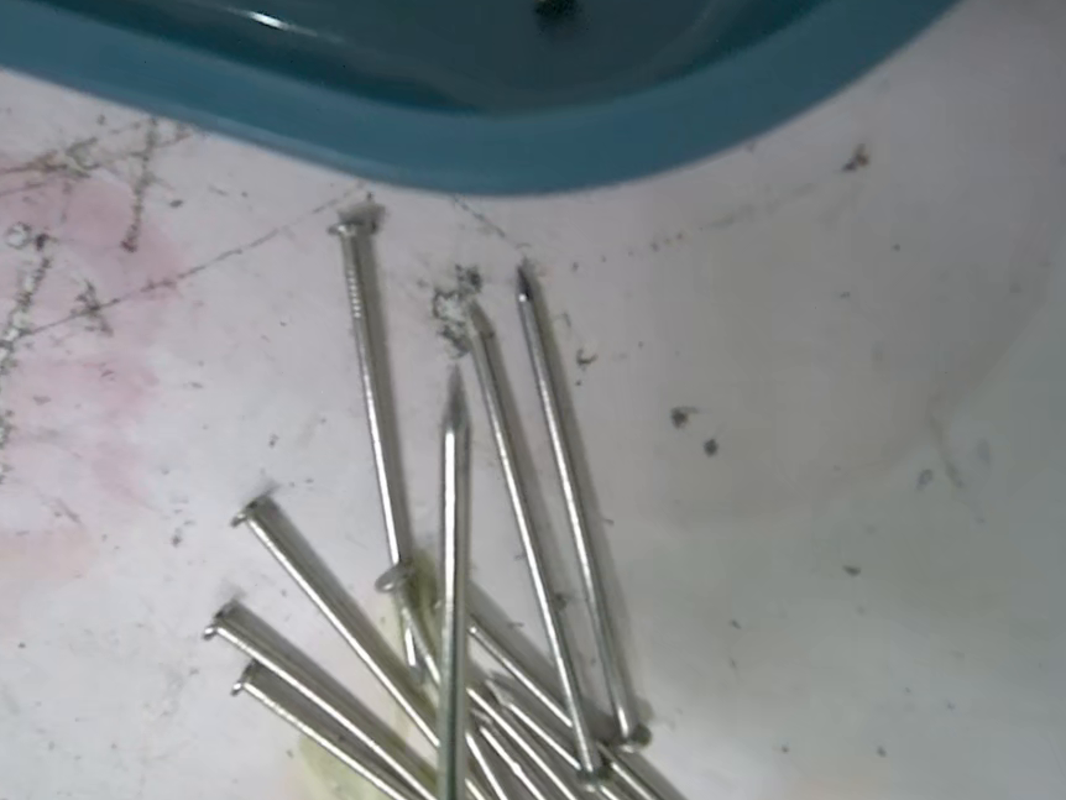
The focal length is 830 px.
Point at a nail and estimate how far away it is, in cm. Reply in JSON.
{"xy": [549, 375], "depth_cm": 13.4}
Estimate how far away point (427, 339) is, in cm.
13.7
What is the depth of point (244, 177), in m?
0.14
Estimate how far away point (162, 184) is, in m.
0.14
